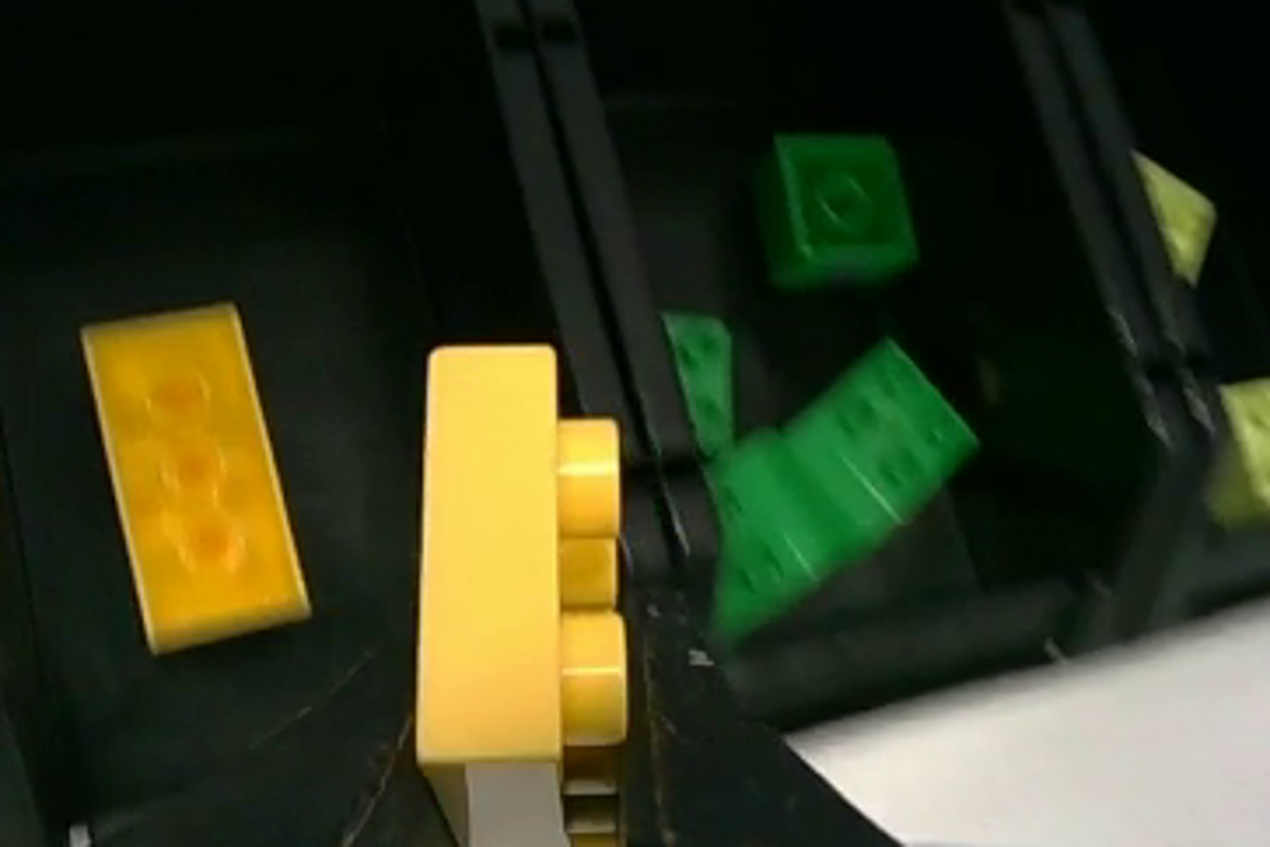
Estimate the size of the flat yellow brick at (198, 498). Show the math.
Real size ≈ 6.7 cm
Endpoints: (155, 317), (231, 634)
Size in pixels = √((231 − 155)² + (634 − 317)²) = 326 px
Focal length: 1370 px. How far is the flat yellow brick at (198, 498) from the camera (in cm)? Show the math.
Distance = focal length × real size / size in pixels = 1370 × 6.7 / 326 = 28.2 cm
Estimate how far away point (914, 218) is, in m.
0.34
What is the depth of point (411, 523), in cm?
30.6
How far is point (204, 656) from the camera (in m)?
0.28
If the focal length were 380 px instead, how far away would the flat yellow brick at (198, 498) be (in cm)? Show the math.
Distance = focal length × real size / size in pixels = 380 × 6.7 / 326 = 7.8 cm
